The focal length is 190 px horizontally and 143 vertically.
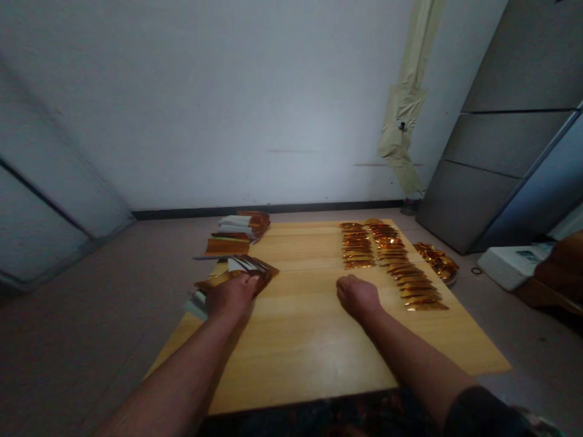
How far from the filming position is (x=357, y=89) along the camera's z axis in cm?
118.9

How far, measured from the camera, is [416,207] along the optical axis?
1.56 meters

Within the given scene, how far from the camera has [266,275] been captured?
50.1 centimetres

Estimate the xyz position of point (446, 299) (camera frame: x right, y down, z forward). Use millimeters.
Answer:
(352, 251, 375)

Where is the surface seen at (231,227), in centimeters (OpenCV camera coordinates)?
(-17.9, 3.7, 66.0)

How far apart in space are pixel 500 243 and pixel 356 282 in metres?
1.44

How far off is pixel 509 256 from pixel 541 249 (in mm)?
321

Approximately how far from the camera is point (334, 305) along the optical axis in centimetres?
41.8

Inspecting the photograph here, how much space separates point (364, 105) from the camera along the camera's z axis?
1.23 m

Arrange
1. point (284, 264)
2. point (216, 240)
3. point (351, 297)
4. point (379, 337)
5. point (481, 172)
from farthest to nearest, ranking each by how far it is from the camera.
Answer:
1. point (481, 172)
2. point (216, 240)
3. point (284, 264)
4. point (351, 297)
5. point (379, 337)

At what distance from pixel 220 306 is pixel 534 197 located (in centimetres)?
150.0

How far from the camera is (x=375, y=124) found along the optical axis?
1288 millimetres

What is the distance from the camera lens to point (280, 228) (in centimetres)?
74.7

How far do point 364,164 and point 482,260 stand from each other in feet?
4.02

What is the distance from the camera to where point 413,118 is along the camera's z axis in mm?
1244

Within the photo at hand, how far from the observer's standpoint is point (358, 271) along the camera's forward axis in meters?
0.50

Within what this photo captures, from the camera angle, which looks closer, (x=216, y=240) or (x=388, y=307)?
(x=388, y=307)

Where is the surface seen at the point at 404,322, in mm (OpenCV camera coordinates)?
(227, 283, 351)

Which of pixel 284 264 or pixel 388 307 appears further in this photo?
pixel 284 264

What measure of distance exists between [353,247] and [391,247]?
0.12 m

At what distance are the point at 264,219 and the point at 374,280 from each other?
17.88 inches

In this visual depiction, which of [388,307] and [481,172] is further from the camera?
[481,172]

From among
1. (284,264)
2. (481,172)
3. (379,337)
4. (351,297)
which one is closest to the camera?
(379,337)
